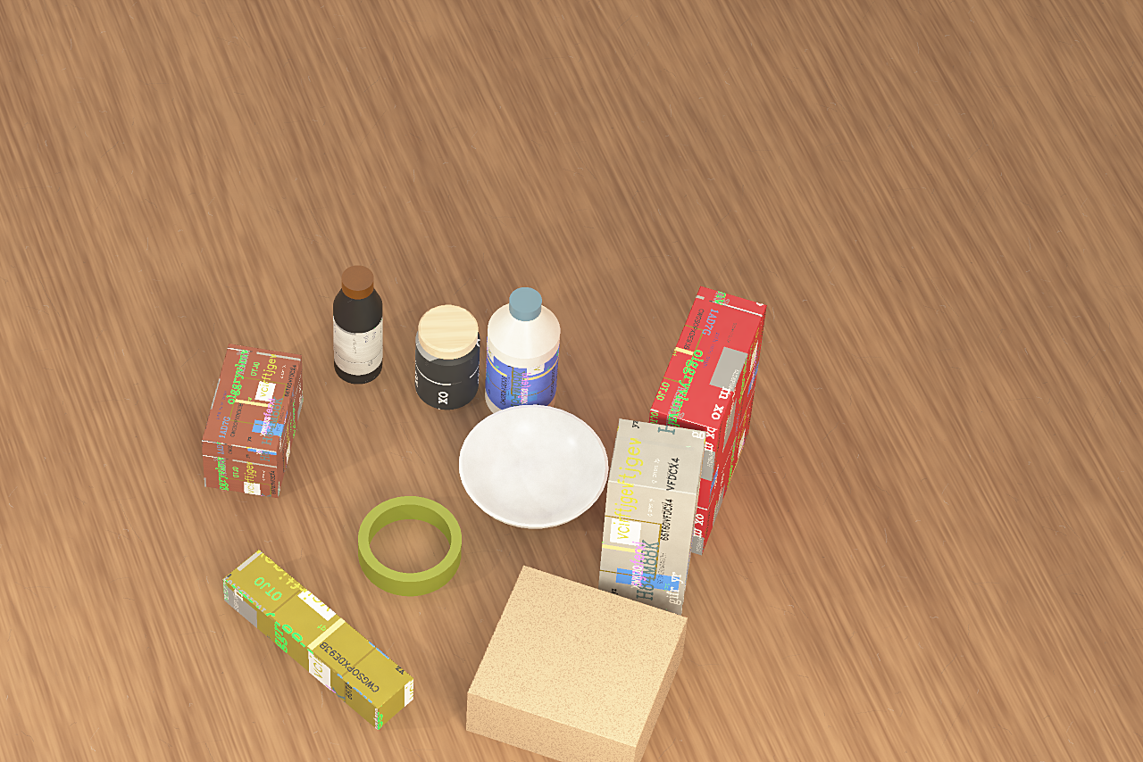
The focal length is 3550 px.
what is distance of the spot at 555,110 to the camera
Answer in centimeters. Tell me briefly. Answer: Depth: 360 centimeters.
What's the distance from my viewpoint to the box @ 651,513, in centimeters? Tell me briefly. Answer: Close to 311 centimeters.
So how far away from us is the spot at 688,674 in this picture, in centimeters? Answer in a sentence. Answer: The camera is 320 centimeters from the spot at 688,674.
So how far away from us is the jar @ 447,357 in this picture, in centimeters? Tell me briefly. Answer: About 330 centimeters.
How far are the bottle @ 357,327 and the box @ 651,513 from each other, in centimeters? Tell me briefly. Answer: approx 37 centimeters
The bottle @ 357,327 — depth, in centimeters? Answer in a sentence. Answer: I'd estimate 331 centimeters.
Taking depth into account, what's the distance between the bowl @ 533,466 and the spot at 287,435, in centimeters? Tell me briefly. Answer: About 23 centimeters apart.
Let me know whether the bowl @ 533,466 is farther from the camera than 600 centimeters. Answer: No
